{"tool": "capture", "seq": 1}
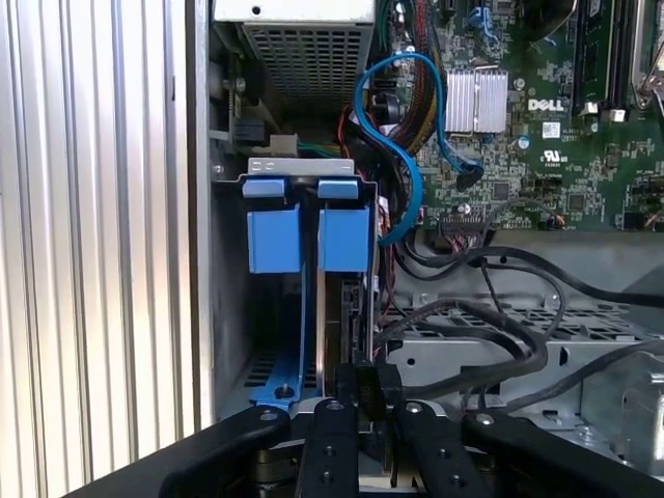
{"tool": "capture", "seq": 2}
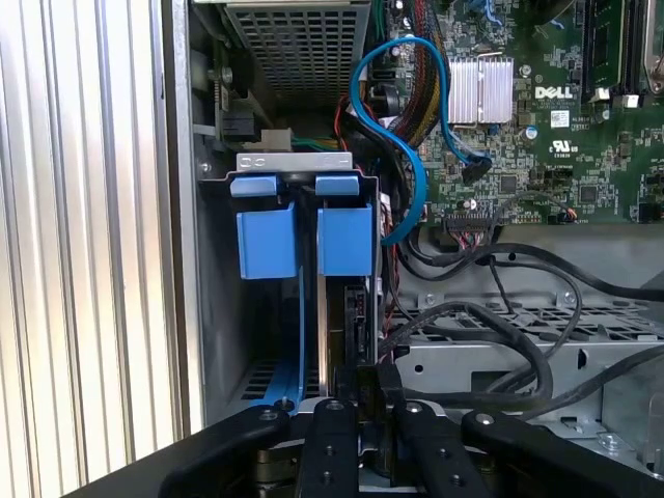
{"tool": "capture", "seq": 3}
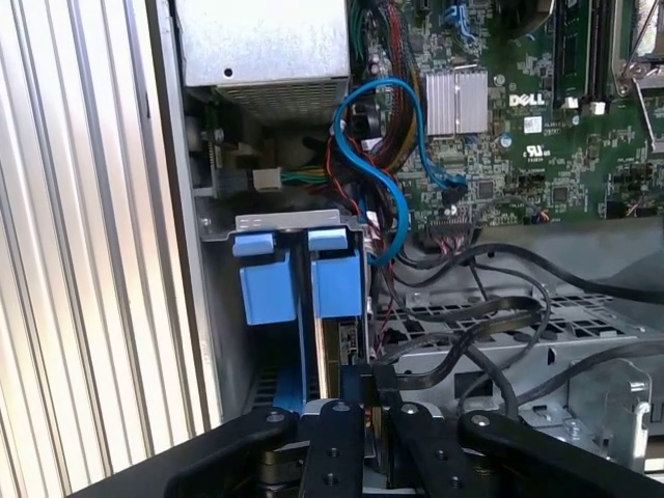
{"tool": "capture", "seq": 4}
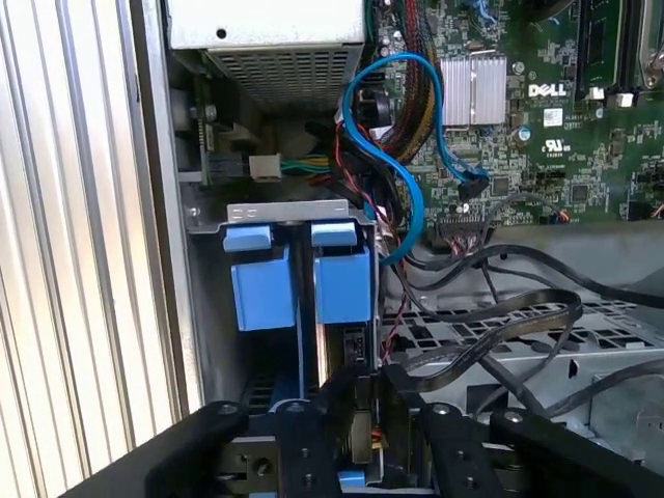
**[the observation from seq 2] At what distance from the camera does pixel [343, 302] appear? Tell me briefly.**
Depth: 6.5in.

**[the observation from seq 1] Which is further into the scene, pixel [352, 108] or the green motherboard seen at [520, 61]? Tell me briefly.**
The green motherboard seen at [520, 61] is farther.

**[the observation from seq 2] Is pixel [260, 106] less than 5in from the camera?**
No

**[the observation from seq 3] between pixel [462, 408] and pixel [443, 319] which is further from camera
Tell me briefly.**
That's pixel [443, 319].

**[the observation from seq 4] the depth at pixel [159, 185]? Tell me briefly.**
Roughly 5.2in from the viewpoint.

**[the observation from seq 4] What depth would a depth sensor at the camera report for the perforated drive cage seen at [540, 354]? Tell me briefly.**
Depth: 8.9in.

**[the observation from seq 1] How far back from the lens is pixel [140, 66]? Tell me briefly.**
Looks like 12.5in.

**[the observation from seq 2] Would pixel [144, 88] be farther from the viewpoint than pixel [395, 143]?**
Yes

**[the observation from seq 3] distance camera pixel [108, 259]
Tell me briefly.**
It's about 13.0in away.

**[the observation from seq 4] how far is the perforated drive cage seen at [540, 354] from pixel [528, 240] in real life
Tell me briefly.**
Somewhere around 4.1in.

